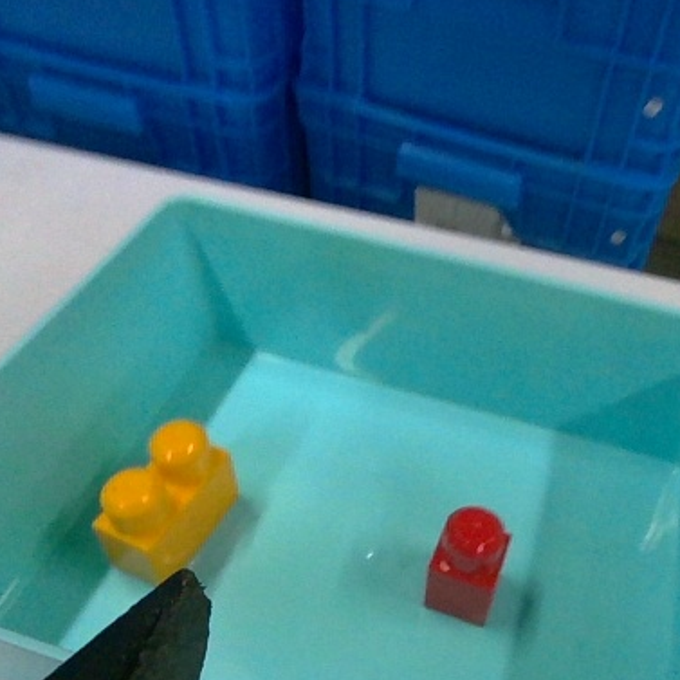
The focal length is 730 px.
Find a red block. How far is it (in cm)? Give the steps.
Position in the image: (466, 561)
Opposite edges: (434, 553), (500, 572)
Apparent size = √((500 - 434)² + (572 - 553)²) = 69 px
True size ≈ 3.0 cm
Depth = focal length · true size / apparent size = 730 · 3.0 / 69 = 31.7 cm
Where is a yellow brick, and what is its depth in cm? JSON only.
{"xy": [165, 495], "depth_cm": 30.8}
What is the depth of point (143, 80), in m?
0.57
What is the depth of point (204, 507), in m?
0.34
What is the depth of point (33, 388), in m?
0.30
